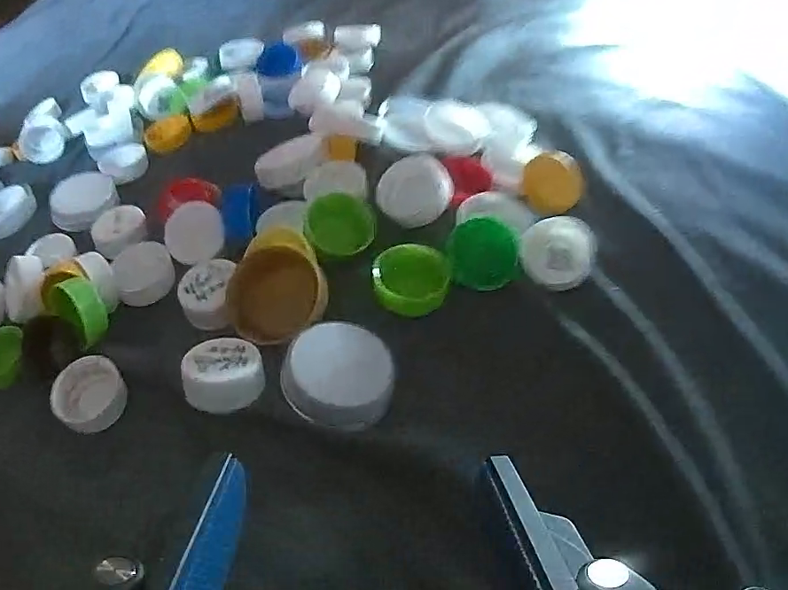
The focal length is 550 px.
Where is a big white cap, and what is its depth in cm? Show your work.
Location: (338, 375)
Edge pixels: (282, 362), (393, 390)
Size in the image = √((393 − 282)² + (390 − 362)²) = 114 px
Real size ≈ 4.0 cm
Distance from the camera = focal length × real size / size in the image = 550 × 4.0 / 114 = 19.3 cm
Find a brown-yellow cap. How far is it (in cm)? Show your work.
Location: (276, 294)
Edge pixels: (226, 295), (327, 295)
Size in the image = 327 − 226 = 101 px
Real size ≈ 4.0 cm
Distance from the camera = focal length × real size / size in the image = 550 × 4.0 / 101 = 21.8 cm
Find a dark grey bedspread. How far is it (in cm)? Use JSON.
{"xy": [674, 334], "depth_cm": 19.8}
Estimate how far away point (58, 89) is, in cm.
38.0
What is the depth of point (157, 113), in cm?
31.7
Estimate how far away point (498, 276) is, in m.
0.211
